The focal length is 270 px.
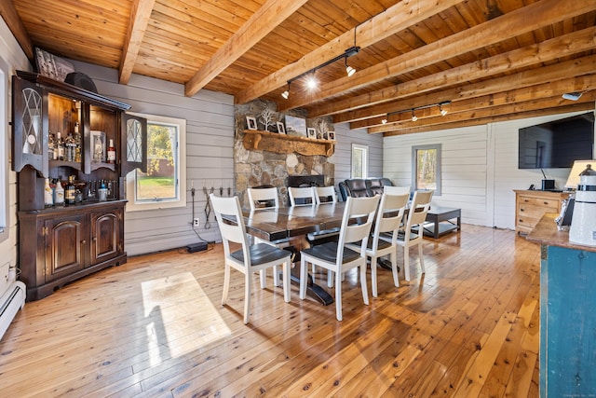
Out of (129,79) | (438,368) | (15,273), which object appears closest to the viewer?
(438,368)

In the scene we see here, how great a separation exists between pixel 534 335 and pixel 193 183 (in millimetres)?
4350

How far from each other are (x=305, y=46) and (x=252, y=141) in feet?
7.22

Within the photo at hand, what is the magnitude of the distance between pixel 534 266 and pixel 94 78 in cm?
611

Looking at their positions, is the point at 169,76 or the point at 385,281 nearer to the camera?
the point at 385,281

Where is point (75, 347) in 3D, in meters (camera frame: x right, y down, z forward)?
(-1.51, 1.01, 1.87)

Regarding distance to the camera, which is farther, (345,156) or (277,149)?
(345,156)

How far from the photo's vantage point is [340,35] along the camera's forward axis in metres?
2.81

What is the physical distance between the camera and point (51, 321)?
219cm

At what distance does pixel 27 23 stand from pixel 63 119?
2.98 feet

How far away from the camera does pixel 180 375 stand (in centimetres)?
161

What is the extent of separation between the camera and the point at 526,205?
17.0 ft

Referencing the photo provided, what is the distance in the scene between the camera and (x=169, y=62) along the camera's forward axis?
11.4 feet

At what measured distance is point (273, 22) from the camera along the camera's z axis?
2.27 meters

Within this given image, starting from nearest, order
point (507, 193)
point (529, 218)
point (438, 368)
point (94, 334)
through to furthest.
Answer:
1. point (438, 368)
2. point (94, 334)
3. point (529, 218)
4. point (507, 193)

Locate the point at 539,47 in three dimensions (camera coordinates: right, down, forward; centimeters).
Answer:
(255, -160, 289)

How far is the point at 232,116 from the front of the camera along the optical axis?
479cm

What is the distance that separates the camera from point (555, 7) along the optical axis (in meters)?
2.15

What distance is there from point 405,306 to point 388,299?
0.55 feet

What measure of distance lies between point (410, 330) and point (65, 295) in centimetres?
311

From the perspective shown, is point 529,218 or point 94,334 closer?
point 94,334

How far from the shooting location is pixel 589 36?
8.52ft

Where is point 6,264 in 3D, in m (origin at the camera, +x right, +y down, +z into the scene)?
(-2.38, 0.53, 2.24)
